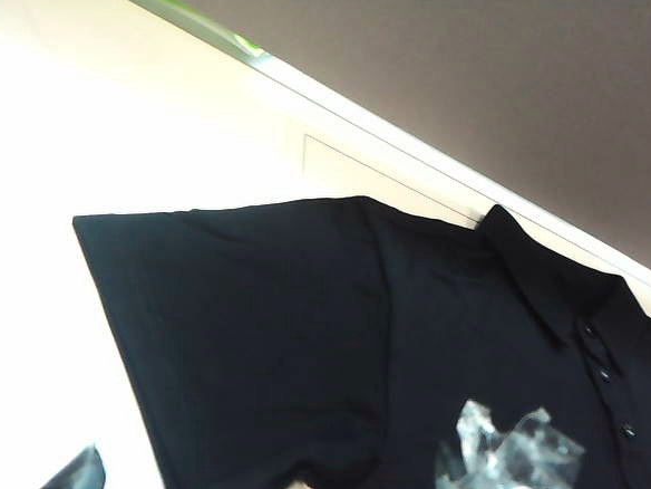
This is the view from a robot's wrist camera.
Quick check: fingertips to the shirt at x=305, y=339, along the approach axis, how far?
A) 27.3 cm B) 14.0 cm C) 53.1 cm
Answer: B) 14.0 cm
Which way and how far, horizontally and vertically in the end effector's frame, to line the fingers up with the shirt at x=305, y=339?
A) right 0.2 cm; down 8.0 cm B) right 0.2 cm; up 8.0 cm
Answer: A) right 0.2 cm; down 8.0 cm
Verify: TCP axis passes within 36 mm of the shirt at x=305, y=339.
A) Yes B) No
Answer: B) No
